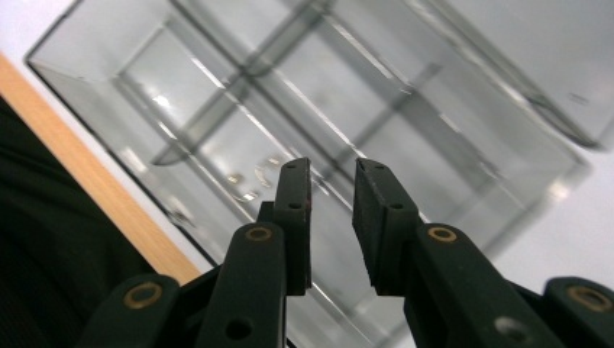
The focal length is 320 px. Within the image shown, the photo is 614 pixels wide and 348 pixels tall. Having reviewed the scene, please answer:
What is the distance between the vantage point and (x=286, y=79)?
0.159m

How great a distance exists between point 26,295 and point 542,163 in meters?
0.338

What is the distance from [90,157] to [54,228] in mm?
92

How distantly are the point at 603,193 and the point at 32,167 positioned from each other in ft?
1.195

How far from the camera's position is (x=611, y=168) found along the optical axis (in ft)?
0.480

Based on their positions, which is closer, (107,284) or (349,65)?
(349,65)

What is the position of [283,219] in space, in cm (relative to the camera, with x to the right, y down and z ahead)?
(-0.5, 1.0, 7.4)

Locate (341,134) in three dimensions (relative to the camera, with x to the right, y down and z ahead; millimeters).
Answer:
(18, -20, 157)

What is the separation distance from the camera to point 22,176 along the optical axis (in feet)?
0.791

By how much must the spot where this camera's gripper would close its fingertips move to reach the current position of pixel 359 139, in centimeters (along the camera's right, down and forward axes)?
(1.8, -2.6, 4.4)

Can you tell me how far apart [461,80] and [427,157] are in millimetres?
40

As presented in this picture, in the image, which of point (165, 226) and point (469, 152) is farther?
point (165, 226)

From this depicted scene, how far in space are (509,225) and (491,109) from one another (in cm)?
5.7

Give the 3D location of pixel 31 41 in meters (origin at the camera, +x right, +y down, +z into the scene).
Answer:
(-0.164, -0.080, 0.187)

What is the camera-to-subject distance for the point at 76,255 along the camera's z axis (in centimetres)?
24.0

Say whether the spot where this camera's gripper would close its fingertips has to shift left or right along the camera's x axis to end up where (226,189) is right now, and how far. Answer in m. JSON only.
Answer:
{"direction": "left", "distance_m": 0.050}

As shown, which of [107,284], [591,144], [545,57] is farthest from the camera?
[107,284]

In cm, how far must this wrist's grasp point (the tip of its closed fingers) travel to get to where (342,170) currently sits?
4.7

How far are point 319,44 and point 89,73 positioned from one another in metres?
0.122

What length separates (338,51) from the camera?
0.512 ft

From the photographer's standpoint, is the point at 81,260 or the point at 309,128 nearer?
the point at 309,128

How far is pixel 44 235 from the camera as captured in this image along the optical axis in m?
0.241

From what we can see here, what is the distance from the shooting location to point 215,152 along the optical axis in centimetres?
16.3

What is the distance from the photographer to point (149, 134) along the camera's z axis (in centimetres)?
16.7

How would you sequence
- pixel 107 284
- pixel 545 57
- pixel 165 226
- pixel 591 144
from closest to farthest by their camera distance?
pixel 591 144 → pixel 545 57 → pixel 165 226 → pixel 107 284

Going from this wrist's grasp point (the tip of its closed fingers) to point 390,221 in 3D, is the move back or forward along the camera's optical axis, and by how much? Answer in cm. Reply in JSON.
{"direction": "back", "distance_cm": 4.1}

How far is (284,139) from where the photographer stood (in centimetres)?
16.0
